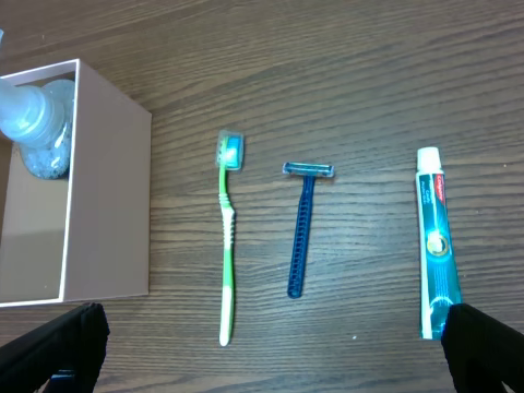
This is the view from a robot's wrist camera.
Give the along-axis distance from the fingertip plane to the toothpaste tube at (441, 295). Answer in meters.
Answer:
0.134 meters or so.
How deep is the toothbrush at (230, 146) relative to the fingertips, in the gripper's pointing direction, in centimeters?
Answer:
24.6 centimeters along the approach axis.
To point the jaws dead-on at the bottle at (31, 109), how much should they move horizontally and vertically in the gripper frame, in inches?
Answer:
To line the gripper up with the bottle at (31, 109) in its own frame, it should move 6.6 inches left and 0.9 inches up.
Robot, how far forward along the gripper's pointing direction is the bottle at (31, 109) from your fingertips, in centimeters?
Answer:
Roughly 17.3 centimeters ahead of the tips.
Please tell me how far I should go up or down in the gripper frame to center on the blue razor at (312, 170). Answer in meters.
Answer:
Move 0.036 meters down.
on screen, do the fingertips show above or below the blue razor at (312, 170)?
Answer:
In the image, the fingertips are below the blue razor at (312, 170).
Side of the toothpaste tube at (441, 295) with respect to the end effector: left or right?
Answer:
For the toothpaste tube at (441, 295), it's right.
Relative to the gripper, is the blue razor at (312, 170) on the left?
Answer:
No.
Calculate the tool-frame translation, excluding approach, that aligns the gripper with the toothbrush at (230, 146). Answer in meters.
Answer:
Move the gripper 0.038 meters left and 0.025 meters down.
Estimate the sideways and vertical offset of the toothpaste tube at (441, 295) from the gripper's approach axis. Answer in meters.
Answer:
You'd move 0.125 meters right and 0.103 meters down.
